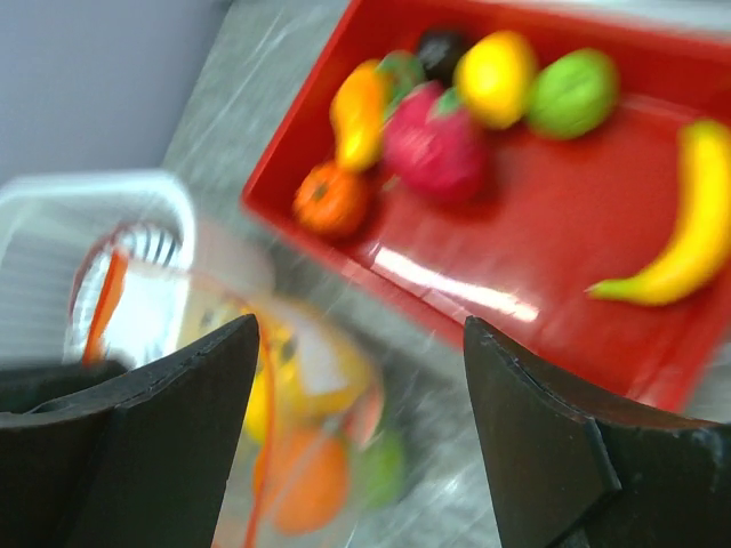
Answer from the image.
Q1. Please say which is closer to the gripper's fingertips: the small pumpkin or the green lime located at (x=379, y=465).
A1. the green lime

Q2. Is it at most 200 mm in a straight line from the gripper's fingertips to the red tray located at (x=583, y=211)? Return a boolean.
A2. false

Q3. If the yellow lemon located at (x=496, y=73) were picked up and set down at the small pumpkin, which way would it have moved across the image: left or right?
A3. left

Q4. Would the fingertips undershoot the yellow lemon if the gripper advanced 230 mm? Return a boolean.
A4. true

